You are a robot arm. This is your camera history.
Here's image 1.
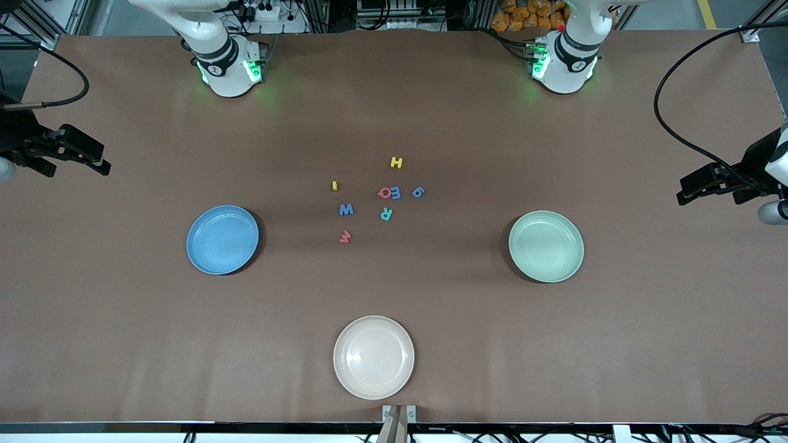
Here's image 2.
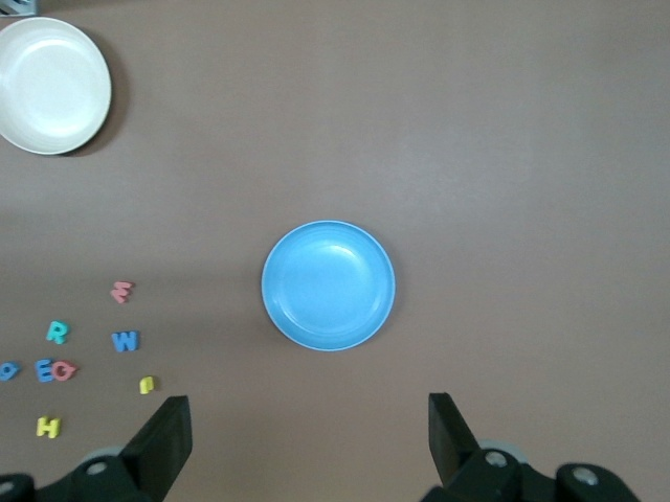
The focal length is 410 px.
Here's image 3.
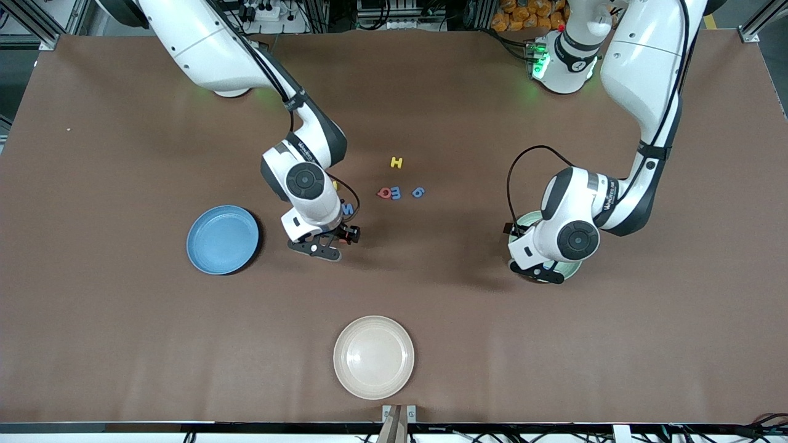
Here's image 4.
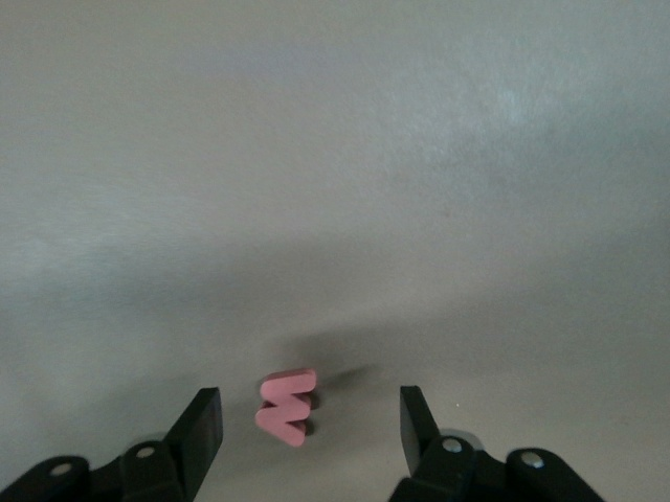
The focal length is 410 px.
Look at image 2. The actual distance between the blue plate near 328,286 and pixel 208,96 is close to 34cm.
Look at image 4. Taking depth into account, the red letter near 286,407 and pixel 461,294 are 10cm apart.
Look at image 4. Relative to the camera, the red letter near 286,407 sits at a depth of 19cm.
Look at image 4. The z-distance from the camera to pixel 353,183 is 18cm.
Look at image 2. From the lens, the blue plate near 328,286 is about 62cm away.
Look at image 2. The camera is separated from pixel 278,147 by 62cm.
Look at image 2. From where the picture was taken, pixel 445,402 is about 14cm away.
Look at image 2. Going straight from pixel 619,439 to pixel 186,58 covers 89cm.
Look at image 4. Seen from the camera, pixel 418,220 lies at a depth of 18cm.
